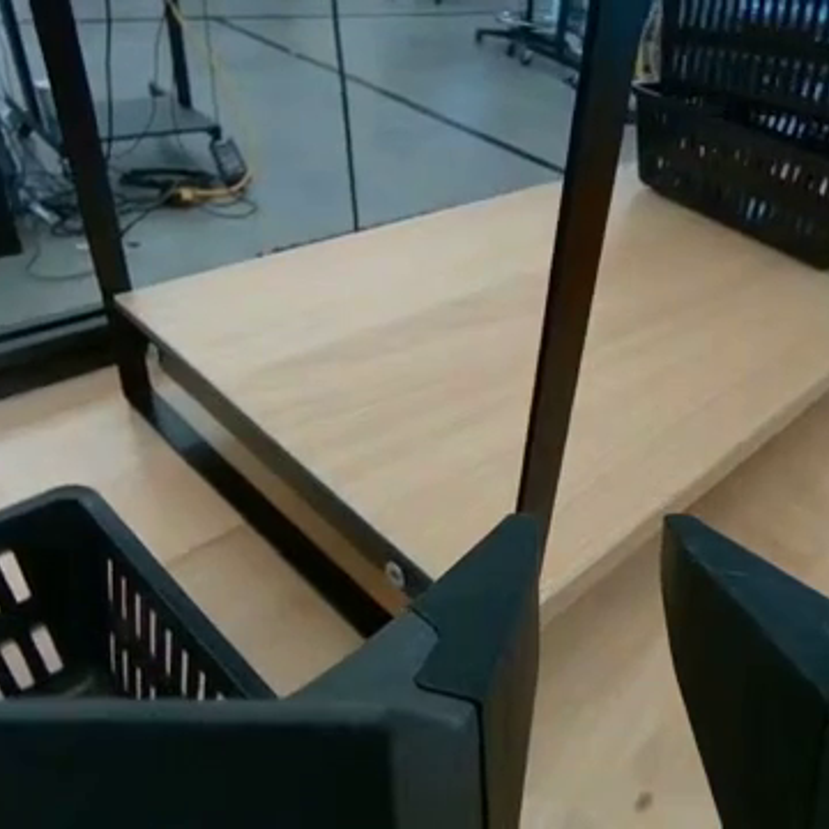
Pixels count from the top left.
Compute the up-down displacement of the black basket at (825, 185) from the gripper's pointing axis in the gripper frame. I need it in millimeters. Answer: 41 up
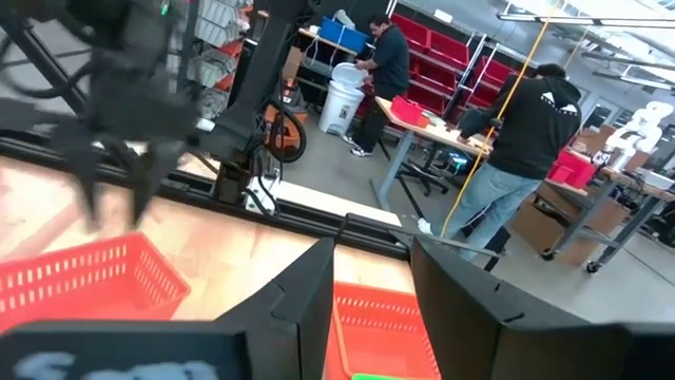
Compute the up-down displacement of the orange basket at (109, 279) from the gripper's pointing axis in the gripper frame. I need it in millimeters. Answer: 173 down
